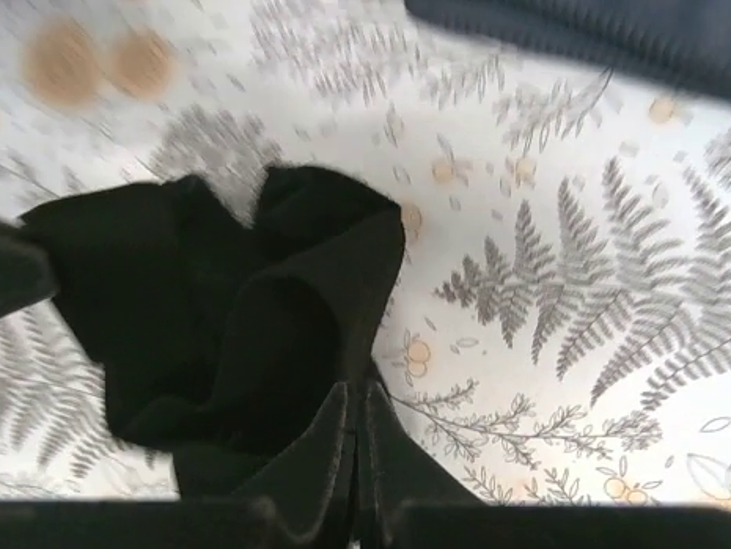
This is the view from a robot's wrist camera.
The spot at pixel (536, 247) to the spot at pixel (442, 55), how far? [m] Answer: 0.088m.
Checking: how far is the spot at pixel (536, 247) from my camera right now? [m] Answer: 0.261m.
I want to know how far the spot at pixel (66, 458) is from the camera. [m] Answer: 0.322m.
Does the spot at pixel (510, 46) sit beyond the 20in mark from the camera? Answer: No.
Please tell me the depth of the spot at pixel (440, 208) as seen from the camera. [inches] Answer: 10.5in.
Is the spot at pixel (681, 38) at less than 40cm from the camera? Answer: Yes.
